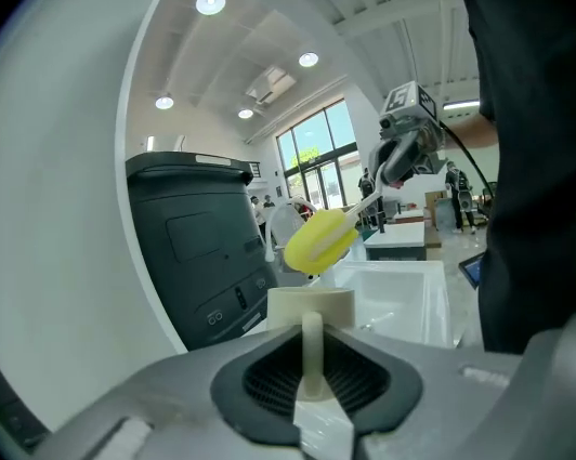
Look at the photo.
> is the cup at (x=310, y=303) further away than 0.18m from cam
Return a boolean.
false
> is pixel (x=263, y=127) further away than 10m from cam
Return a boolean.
false
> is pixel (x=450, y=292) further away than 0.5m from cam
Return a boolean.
true
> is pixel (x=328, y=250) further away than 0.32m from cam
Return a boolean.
false
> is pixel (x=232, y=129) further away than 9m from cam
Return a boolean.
false
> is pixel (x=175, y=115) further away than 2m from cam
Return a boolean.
true
